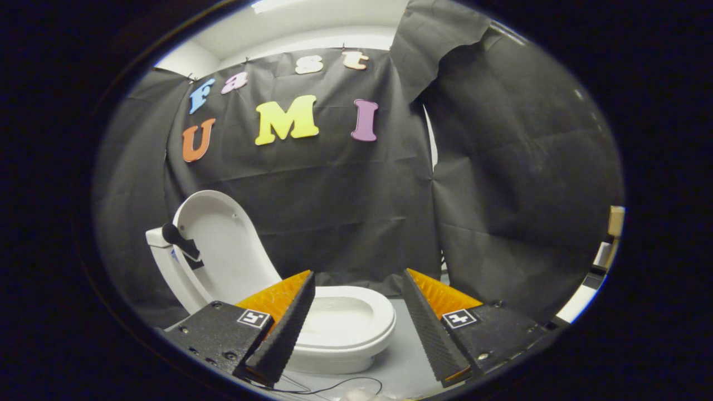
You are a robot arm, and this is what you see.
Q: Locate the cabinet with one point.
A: not visible
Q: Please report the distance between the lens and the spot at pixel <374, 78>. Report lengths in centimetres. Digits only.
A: 91.2
